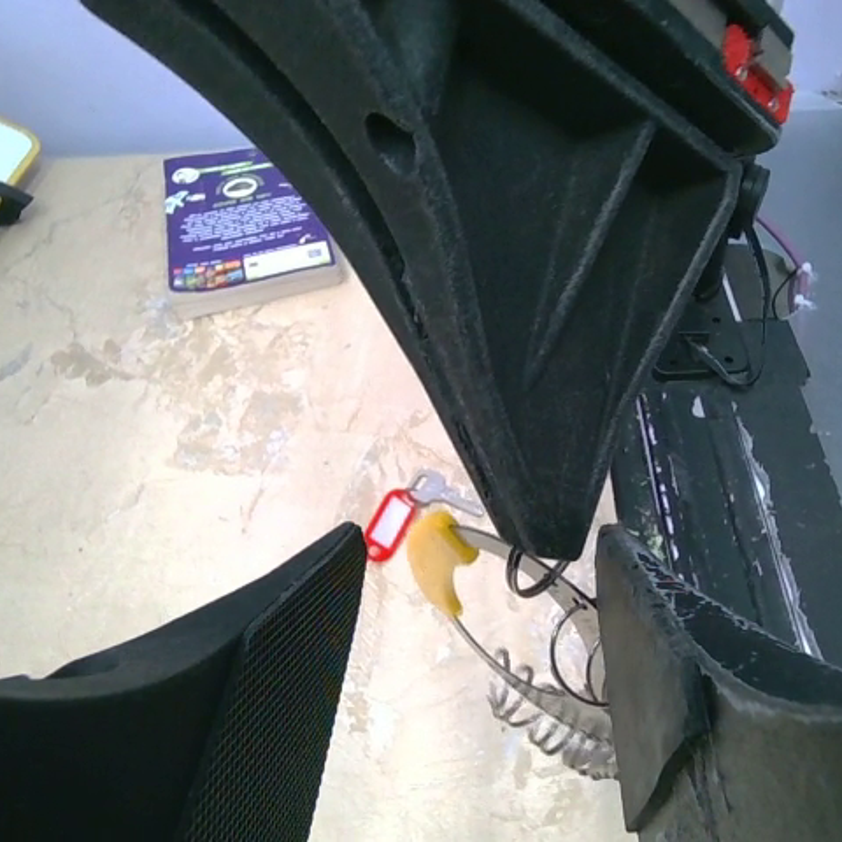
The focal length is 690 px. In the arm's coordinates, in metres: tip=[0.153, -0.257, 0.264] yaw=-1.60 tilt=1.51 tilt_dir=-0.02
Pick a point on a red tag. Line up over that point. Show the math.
Red tag: pixel (390, 525)
Spot straight below the gripper: (479, 541)
Offset right in the picture: about -0.080 m
Offset up in the picture: about 0.142 m
Picture right, in the arm's axes = (cos(yaw), sin(yaw)) = (cos(-1.60), sin(-1.60)) = (-0.029, -1.000)
Picture up, in the arm's axes = (-sin(yaw), cos(yaw)) = (1.000, -0.029)
Move = offset right * picture right + offset up * picture up = -0.080 * (-0.029, -1.000) + 0.142 * (1.000, -0.029) = (0.144, 0.076) m
Goal = tip + move = (0.153, -0.257) + (0.144, 0.076) = (0.297, -0.181) m
Distance to move = sqrt(0.144^2 + 0.076^2) = 0.163 m
Lined up before moving (within 0.02 m)? 0.163 >= 0.02, so no
